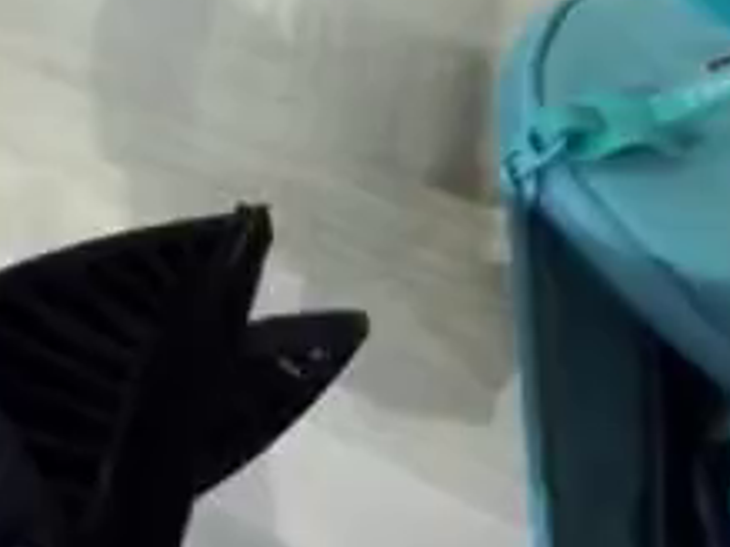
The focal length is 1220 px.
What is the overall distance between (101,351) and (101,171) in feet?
1.16

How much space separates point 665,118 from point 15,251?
13.62 inches

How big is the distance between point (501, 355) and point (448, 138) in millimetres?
70

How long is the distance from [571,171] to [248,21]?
0.707 ft

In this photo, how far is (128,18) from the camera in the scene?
47.8 cm

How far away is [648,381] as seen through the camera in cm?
29.8

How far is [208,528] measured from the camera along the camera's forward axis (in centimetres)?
46.8

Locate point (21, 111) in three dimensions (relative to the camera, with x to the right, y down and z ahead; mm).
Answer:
(-140, -68, 523)

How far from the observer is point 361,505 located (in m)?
0.42

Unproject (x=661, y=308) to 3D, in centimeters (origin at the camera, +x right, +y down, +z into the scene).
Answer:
(6.0, 0.7, 24.5)

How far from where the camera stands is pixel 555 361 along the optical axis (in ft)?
0.88

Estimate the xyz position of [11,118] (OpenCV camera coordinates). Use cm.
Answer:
(-14.6, -6.6, 52.8)

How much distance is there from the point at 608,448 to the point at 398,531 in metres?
0.14

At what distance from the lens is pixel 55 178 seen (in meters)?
0.51

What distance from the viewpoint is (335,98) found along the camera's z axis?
0.41m

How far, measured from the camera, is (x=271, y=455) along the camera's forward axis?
1.459 ft

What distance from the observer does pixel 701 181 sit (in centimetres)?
25.6

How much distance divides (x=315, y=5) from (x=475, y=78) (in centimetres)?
7.2
